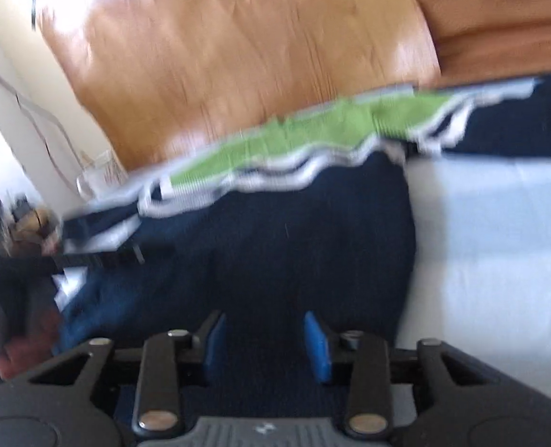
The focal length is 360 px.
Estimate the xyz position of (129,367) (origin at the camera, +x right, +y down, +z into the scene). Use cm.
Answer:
(-3.7, 3.6, 8.0)

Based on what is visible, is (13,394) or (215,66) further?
(215,66)

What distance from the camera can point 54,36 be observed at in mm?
593

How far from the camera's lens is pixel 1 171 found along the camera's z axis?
74.5 cm

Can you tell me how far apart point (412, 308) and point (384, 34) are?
39.0 cm

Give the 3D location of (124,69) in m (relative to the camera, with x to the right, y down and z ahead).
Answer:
(-0.286, -0.298, 0.592)

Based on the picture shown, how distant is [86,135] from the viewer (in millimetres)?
752

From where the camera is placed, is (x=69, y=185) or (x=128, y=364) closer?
(x=128, y=364)

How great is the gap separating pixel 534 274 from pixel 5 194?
1.117 meters

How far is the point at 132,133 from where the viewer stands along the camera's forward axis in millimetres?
683

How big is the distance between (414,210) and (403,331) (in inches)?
3.81

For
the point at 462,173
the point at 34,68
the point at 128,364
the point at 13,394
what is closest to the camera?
the point at 13,394

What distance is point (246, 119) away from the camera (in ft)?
1.878

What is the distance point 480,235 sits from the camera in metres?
0.171

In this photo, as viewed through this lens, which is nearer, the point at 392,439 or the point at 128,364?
the point at 392,439

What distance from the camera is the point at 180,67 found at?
557 mm

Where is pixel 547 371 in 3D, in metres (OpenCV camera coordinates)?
(0.102, 0.053, 0.095)

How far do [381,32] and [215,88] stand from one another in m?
0.285

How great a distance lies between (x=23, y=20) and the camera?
605mm

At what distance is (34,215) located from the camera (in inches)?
30.70

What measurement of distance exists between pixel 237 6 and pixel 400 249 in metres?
0.458

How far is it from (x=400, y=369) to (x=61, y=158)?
98.9cm

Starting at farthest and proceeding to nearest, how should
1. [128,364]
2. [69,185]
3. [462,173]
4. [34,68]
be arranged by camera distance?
[69,185] > [34,68] > [462,173] > [128,364]
